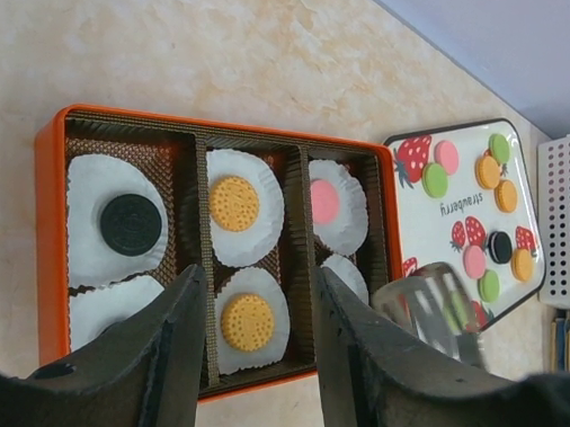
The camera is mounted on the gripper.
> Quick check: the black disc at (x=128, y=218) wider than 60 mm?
no
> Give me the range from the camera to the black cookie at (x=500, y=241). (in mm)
693
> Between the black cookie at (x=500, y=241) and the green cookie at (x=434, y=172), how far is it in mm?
174
